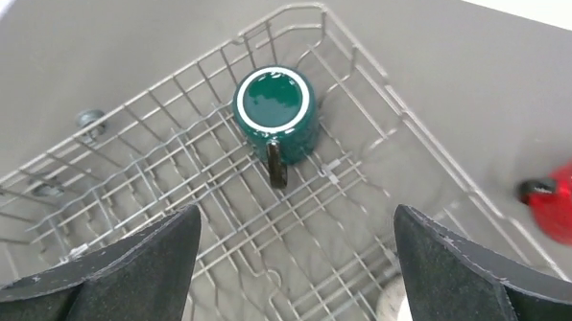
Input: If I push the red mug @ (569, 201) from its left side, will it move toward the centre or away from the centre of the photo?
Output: Away from the centre
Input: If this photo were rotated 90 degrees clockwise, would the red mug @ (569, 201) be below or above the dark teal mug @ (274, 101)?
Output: Below
